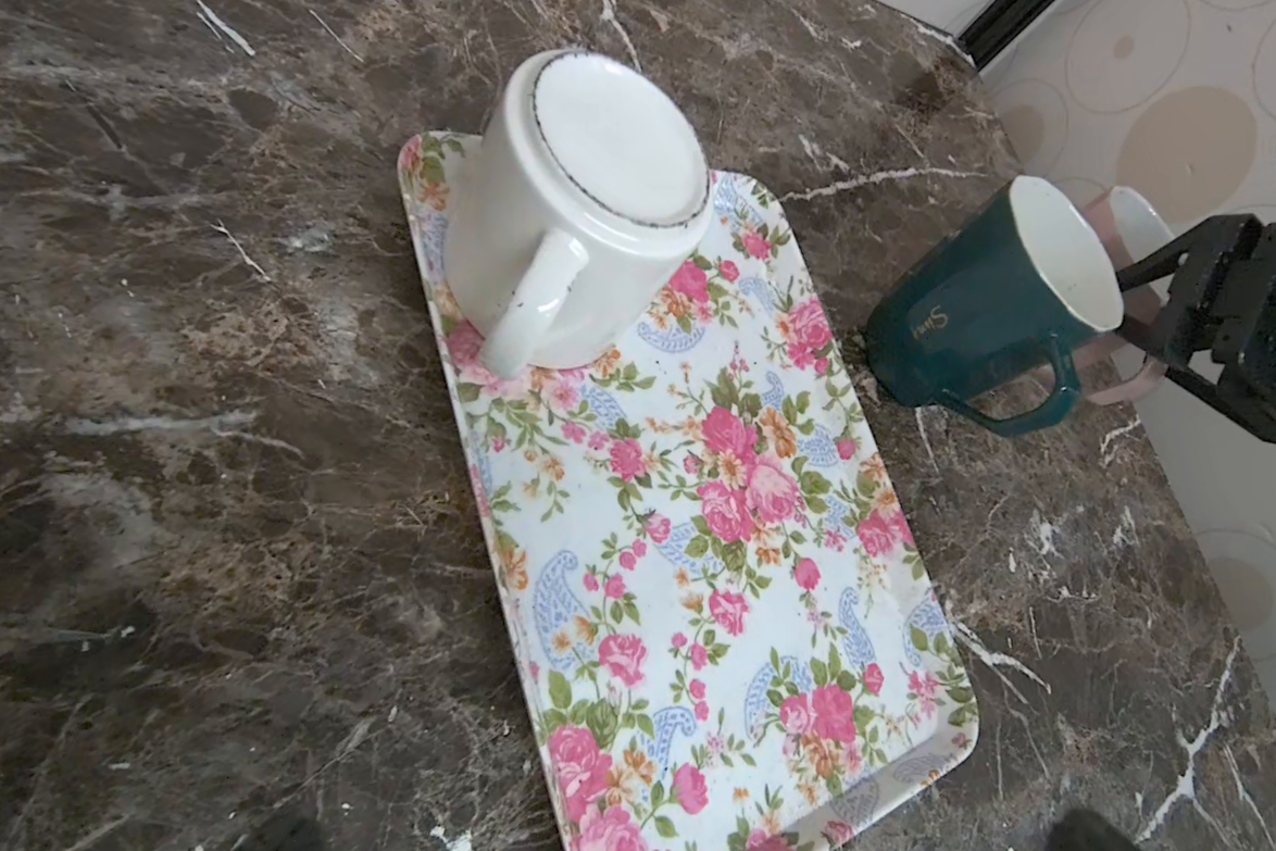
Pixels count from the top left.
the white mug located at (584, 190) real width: 0.079 m.
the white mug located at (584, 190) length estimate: 0.117 m.
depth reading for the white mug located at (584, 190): 0.235 m.
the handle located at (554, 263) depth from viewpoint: 0.234 m.
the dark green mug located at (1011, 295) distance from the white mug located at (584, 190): 0.216 m.
